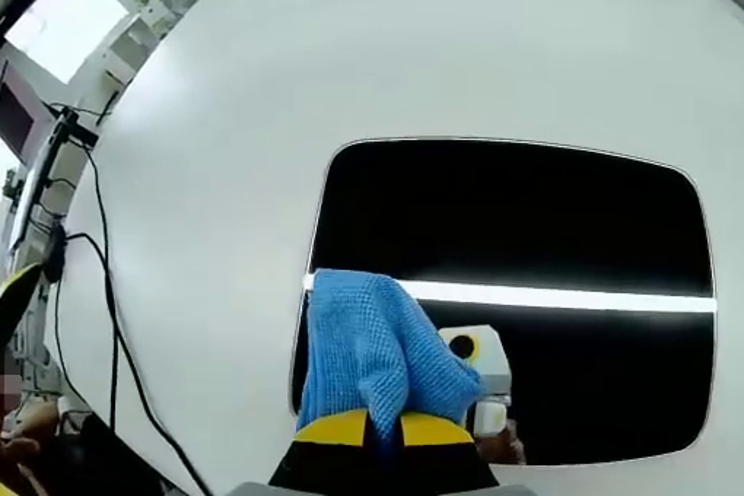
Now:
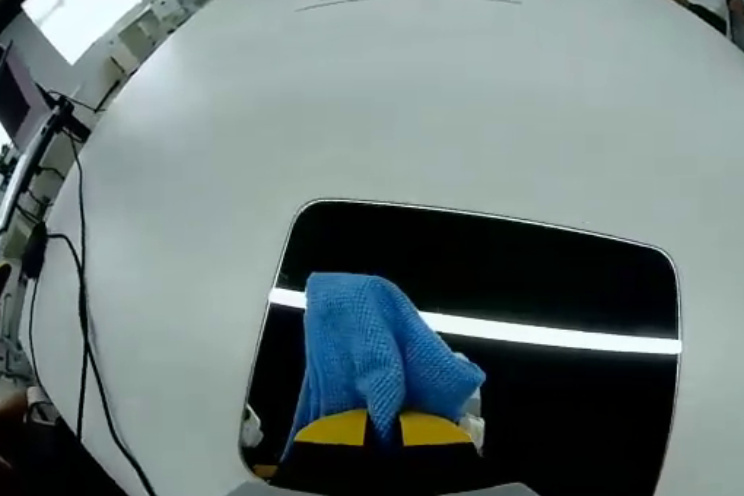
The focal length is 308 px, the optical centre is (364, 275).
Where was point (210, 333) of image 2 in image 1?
[248, 290]
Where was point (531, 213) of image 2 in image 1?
[552, 139]
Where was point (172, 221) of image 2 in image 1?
[197, 193]
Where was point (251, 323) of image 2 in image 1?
[290, 271]
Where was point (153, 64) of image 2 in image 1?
[156, 60]
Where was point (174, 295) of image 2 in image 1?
[206, 261]
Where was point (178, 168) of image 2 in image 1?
[197, 145]
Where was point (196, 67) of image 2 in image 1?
[198, 57]
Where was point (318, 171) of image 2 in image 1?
[341, 122]
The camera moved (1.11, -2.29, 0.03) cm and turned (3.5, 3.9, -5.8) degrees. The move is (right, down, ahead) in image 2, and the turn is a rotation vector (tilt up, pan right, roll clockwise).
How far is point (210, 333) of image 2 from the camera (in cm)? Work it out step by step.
Match in image 1: (248, 290)
Lens distortion: too large to triangulate
Estimated depth ~ 16.4 cm
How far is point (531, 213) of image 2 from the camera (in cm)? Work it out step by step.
Match in image 1: (552, 139)
Lens distortion: too large to triangulate
Estimated depth ~ 14.5 cm
